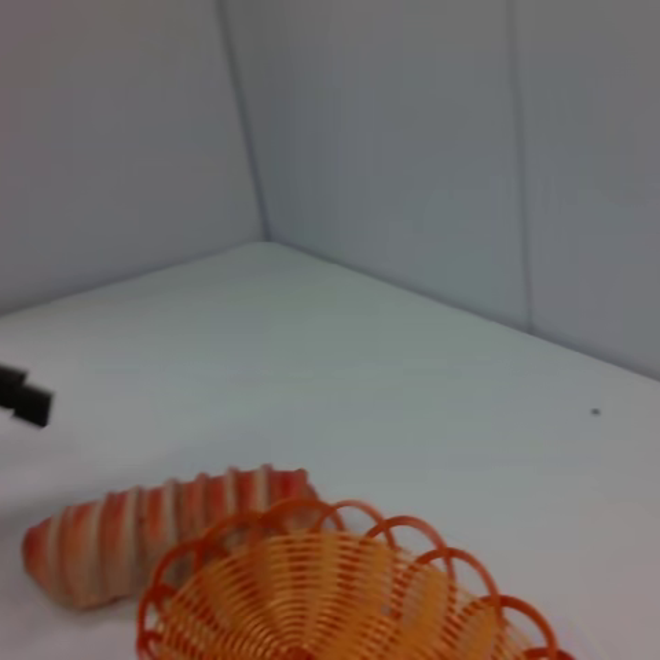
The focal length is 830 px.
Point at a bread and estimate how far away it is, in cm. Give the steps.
Location: (151, 528)
Edges: (29, 575), (308, 482)
Size in pixels = √((308 − 29)² + (575 − 482)²) = 294 px
Real size ≈ 14.0 cm
Depth = focal length × real size ÷ size in pixels = 830 × 14.0 ÷ 294 = 39.5 cm
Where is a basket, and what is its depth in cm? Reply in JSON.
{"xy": [329, 605], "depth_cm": 36.0}
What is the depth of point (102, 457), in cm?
54.1
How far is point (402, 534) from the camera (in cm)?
41.9
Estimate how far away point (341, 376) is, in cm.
60.5
